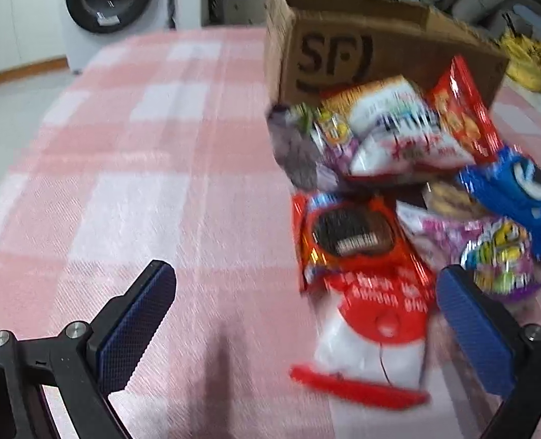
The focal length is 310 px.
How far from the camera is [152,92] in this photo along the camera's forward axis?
0.362m

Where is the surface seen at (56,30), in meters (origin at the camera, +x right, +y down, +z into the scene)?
(-1.626, -1.264, 1.572)

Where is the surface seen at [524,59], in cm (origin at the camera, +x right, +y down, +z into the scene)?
(108.6, -65.3, 88.0)

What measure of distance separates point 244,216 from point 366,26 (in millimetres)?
180

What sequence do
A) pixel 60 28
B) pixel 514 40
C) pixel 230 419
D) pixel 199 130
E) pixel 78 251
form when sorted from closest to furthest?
pixel 230 419, pixel 78 251, pixel 199 130, pixel 514 40, pixel 60 28

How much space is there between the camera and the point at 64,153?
0.882 feet

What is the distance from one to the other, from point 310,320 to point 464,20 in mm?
2844

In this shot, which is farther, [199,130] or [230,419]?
[199,130]

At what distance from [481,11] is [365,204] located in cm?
288.3

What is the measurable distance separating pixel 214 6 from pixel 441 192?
2942 mm

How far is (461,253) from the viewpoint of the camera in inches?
5.71

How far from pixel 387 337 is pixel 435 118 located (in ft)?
0.524

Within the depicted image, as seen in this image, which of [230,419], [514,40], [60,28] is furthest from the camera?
[60,28]

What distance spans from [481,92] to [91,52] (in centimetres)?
228.3

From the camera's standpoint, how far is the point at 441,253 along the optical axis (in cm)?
15.6

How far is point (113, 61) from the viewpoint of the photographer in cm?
43.5

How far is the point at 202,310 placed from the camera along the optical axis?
180 millimetres

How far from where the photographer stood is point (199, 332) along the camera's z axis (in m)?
0.170

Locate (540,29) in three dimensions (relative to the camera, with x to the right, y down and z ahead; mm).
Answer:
(2630, -1770, 1757)

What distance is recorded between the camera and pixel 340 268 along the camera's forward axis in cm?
17.3

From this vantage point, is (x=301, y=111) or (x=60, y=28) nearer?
(x=301, y=111)

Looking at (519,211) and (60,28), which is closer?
(519,211)

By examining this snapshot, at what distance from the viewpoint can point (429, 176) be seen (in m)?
0.199
